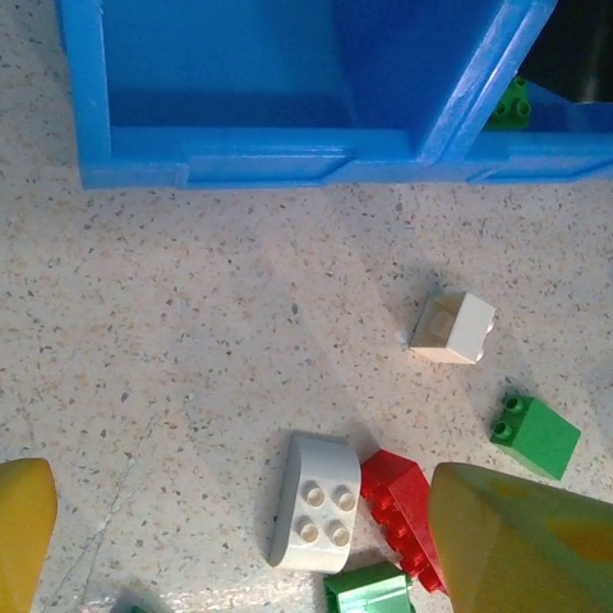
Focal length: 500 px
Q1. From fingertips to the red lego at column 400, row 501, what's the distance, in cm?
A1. 16.5cm

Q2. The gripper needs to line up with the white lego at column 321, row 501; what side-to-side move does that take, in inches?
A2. right by 1.5in

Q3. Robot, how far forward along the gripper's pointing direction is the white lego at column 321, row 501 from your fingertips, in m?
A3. 0.096m

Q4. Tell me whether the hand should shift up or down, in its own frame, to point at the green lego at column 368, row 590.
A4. down

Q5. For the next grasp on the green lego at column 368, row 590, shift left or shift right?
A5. right

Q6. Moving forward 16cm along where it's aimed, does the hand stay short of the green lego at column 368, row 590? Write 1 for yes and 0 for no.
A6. 0

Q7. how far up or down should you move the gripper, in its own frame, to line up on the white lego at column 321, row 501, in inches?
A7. down by 4.4in

